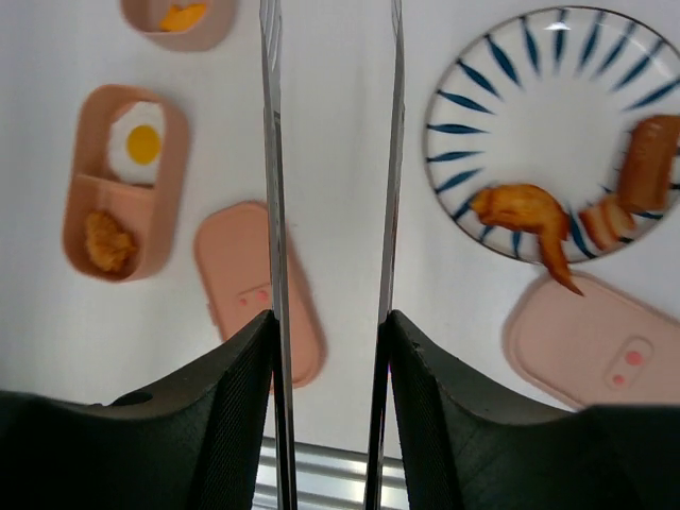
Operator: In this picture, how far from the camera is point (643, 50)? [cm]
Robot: approximately 31.5 cm
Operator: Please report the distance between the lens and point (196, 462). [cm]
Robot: approximately 6.0 cm
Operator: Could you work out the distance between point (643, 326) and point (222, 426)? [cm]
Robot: approximately 36.6 cm
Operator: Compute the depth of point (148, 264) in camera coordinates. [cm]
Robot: approximately 40.9 cm
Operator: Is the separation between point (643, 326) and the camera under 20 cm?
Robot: nope
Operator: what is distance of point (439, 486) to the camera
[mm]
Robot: approximately 72 mm
